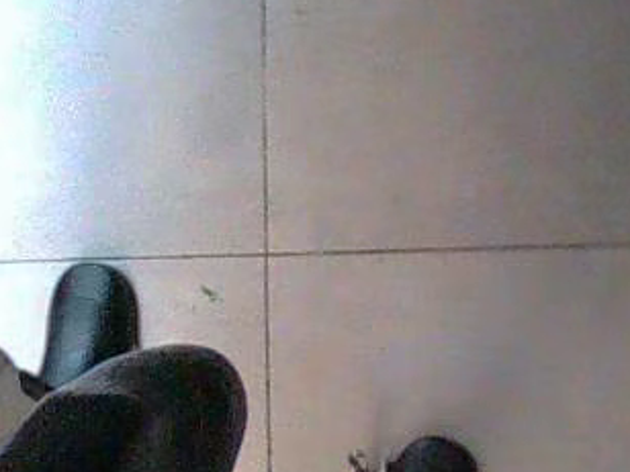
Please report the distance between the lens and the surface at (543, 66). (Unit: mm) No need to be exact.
626
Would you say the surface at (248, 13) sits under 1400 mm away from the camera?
Yep
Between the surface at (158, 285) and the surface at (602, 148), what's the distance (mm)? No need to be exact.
357
